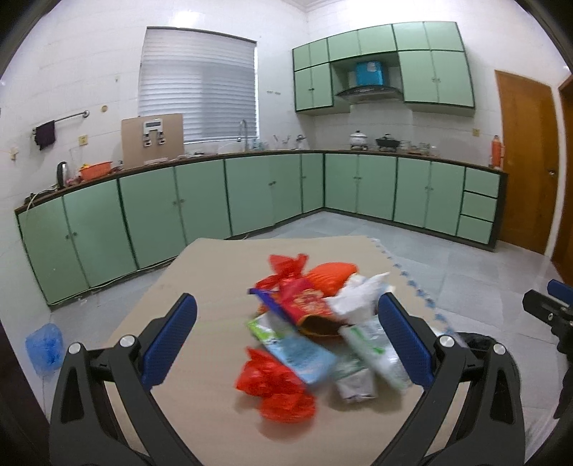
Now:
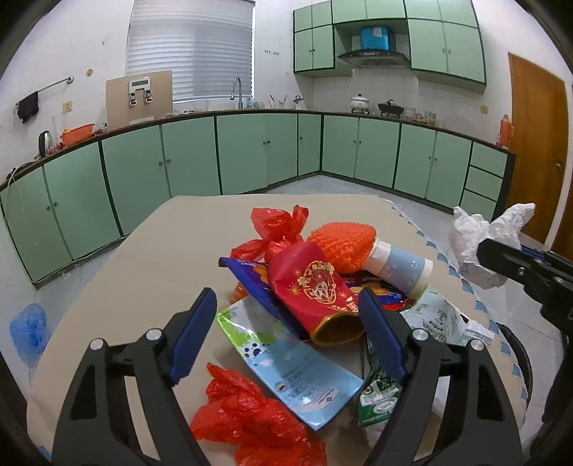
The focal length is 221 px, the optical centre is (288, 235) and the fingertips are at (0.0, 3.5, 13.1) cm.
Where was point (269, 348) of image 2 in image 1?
[282, 340]
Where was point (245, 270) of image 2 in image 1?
[265, 295]
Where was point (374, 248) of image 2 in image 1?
[350, 280]
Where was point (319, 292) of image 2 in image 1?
[310, 307]
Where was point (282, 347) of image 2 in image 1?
[290, 340]
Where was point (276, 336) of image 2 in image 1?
[286, 333]
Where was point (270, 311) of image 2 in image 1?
[282, 319]
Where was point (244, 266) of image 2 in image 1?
[264, 293]
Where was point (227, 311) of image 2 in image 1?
[255, 320]
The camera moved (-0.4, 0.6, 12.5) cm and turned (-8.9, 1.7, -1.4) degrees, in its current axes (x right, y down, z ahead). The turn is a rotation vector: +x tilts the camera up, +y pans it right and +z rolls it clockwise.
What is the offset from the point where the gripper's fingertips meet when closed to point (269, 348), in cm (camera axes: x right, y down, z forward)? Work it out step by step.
Same point in image 1: (282, 340)
Lens distortion: large, but it mostly cancels out here
Without the rotation = (282, 340) rotated by (8.9, -1.7, 1.4) degrees = (274, 300)
Parallax in y = 300 - 348 = -48 px
Pixels from centre = 300 - 235 = 65 px
Depth = (focal length * move down - pixels from centre * move ahead) / parallax = (221 * 0.6 - 65 * 12.5) / (-48) = (132.6 - 812.5) / (-48) = -679.9 / (-48) = 14.2 cm
Right of the camera ~ -1.4 cm
Down from the camera ~ 8.0 cm
From the fingertips = (right, down, depth) - fingertips = (-1.4, 8.0, 14.2) - (0.0, 3.5, 13.1) = (-1.4, 4.5, 1.1) cm
If I closed now, would that point be between the fingertips? no
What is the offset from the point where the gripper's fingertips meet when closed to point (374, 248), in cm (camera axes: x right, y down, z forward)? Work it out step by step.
Same point in image 1: (350, 280)
Lens distortion: small
Without the rotation = (350, 280) rotated by (8.9, -1.7, 1.4) degrees = (341, 246)
Parallax in x = 341 - 374 = -33 px
Pixels from centre = 341 - 288 = 53 px
Depth = (focal length * move right - pixels from centre * move ahead) / parallax = (221 * (-0.4) - 53 * 12.5) / (-33) = (-88.4 - 662.5) / (-33) = -750.9 / (-33) = 22.8 cm
Right of the camera ~ 9.3 cm
Down from the camera ~ 1.4 cm
From the fingertips = (right, down, depth) - fingertips = (9.3, 1.4, 22.8) - (0.0, 3.5, 13.1) = (9.3, -2.1, 9.7) cm
If I closed now, would that point be between the fingertips? no
